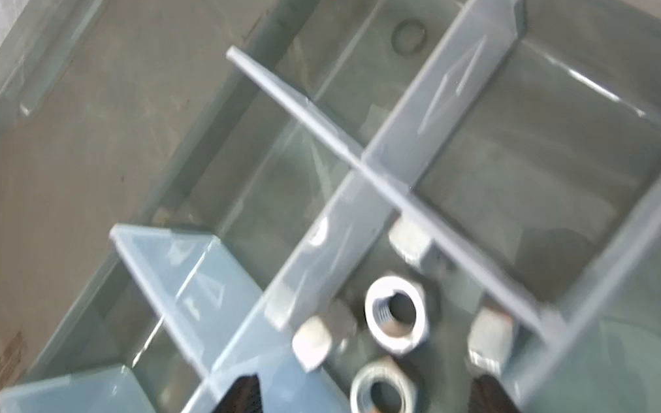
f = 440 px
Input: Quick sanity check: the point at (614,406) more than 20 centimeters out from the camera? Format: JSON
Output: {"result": false}
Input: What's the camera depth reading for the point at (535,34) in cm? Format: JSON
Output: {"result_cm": 14.9}
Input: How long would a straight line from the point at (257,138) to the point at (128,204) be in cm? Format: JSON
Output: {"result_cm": 9.6}
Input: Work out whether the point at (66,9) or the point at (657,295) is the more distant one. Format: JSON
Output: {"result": "point at (66,9)"}
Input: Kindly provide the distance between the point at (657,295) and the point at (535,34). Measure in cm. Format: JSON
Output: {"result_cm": 9.0}
